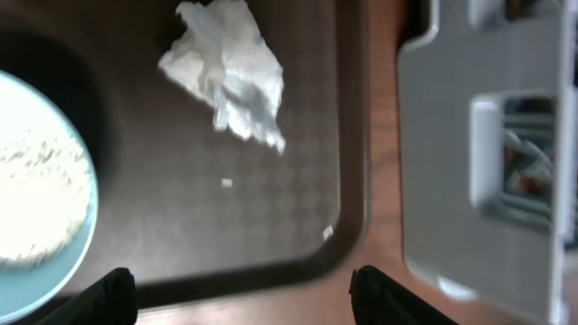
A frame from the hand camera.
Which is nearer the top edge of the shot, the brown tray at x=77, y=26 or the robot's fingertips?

the brown tray at x=77, y=26

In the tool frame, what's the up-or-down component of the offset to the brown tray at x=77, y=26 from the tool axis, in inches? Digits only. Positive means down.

-2.2

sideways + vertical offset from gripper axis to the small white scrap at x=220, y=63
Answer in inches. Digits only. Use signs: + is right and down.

(-0.4, -1.5)

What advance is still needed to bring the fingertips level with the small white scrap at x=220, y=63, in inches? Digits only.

4.4

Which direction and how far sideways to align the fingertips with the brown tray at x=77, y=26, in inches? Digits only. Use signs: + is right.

-3.5

